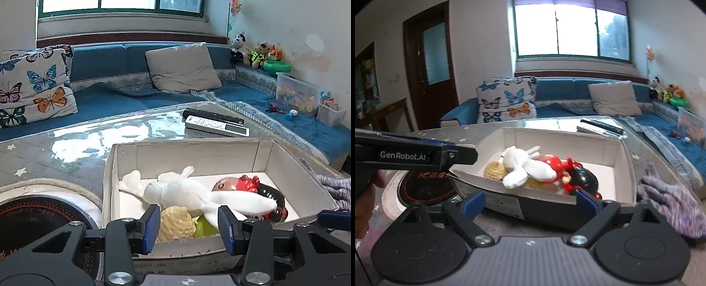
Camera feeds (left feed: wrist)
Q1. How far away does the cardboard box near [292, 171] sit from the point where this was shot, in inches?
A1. 13.7

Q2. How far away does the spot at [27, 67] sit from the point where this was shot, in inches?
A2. 49.4

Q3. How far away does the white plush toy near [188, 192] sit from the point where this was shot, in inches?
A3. 10.1

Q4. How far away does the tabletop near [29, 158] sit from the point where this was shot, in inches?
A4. 16.2

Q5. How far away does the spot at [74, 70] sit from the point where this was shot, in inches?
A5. 63.9

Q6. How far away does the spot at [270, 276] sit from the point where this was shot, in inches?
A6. 2.3

